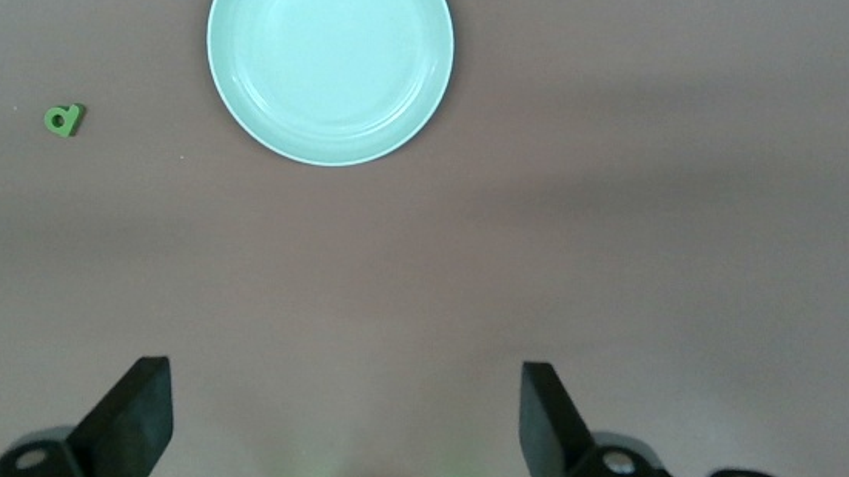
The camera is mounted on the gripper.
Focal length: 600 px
The approach depth from the fingertips to the blue plate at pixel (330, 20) is about thirty-five centimetres.
I need to move sideways to line up with the blue plate, and the move is four centimetres left.
